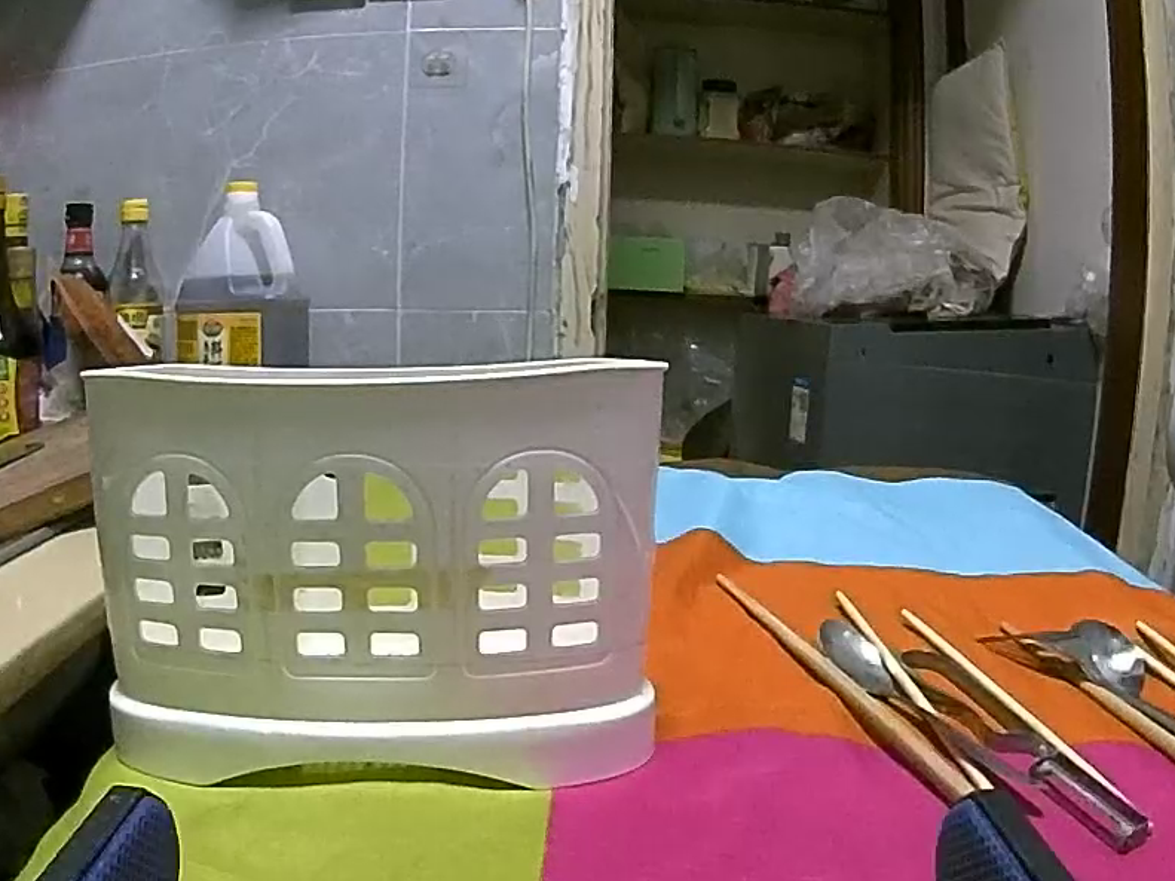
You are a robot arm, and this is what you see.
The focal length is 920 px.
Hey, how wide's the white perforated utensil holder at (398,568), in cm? About 11.5 cm
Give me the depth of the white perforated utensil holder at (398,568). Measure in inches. About 10.2 in
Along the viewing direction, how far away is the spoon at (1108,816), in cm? About 24.4 cm
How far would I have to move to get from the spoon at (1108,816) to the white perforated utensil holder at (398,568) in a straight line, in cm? About 23.7 cm
